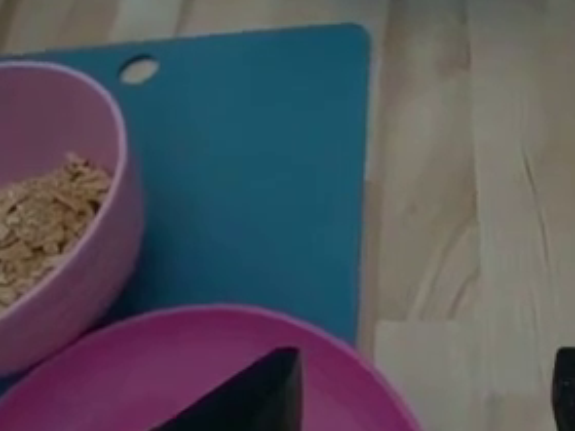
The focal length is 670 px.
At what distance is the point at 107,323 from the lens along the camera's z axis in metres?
0.318

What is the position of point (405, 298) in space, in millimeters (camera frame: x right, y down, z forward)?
(53, 37, 292)

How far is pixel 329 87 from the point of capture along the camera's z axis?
0.383 meters

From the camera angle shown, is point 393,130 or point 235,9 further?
point 235,9

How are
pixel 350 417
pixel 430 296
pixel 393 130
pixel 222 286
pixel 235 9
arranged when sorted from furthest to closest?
1. pixel 235 9
2. pixel 393 130
3. pixel 222 286
4. pixel 430 296
5. pixel 350 417

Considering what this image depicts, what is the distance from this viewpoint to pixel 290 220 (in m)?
0.331

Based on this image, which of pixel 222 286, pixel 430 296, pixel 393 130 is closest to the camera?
pixel 430 296

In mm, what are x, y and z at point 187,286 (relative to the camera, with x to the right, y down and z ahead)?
(-46, 34, 321)

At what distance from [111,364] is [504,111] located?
0.748 feet

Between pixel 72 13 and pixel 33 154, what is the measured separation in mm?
168

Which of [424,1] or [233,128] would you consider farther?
[424,1]

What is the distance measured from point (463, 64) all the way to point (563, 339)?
17.6 cm

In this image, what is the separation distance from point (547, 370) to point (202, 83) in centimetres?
25.7

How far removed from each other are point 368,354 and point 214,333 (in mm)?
65

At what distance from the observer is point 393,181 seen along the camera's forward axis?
1.093ft

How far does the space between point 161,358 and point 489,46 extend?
249 mm

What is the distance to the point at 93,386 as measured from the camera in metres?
0.278

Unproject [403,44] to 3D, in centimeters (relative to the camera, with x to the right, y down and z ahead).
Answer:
(6.9, -10.0, 39.4)

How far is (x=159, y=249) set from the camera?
1.111 feet

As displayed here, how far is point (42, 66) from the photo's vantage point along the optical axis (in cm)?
32.2

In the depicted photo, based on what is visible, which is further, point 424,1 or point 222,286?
point 424,1

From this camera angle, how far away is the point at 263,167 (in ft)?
1.169

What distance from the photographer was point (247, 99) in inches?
15.38
